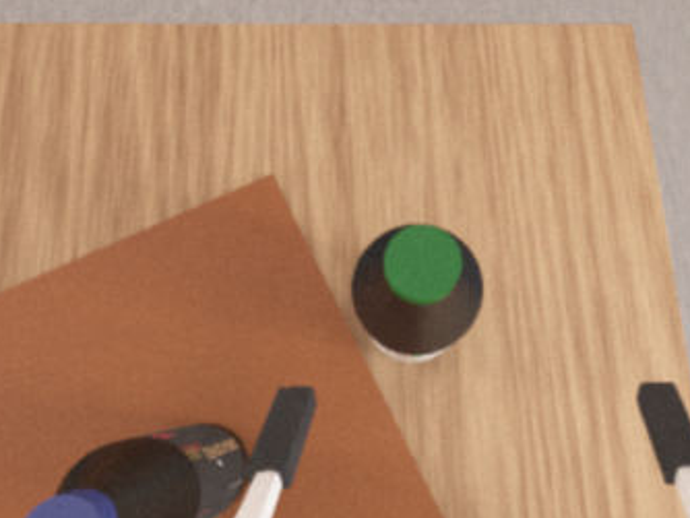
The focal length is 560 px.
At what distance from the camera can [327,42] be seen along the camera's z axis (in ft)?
1.538

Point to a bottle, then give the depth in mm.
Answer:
(418, 279), 214 mm

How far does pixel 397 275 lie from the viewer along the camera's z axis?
0.706ft

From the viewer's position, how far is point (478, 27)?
0.459 metres

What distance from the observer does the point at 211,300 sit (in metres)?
0.430

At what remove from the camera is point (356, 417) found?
15.84 inches
